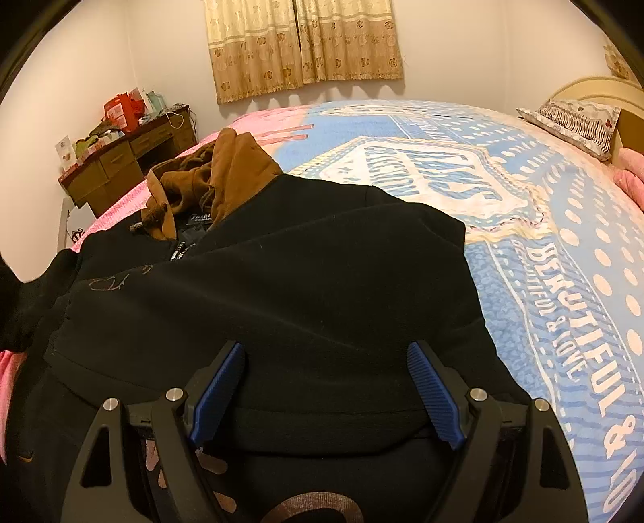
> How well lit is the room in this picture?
The room is brightly and fairly evenly lit, although the black fabric shows little detail.
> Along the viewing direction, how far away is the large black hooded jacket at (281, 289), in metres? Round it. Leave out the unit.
0.13
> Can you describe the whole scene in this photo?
A black garment with a brown hood lies on a bed covered with a blue and pink patterned sheet, with dark gripper fingers with blue pads in front of it. Behind the bed are a patterned pillow, a wooden desk with various items on it, and beige patterned curtains against a pale wall.
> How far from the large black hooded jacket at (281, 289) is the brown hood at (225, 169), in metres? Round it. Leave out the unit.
0.17
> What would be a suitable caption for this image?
A gripper with blue pads reaches toward a black hooded garment spread on a colourful bed.
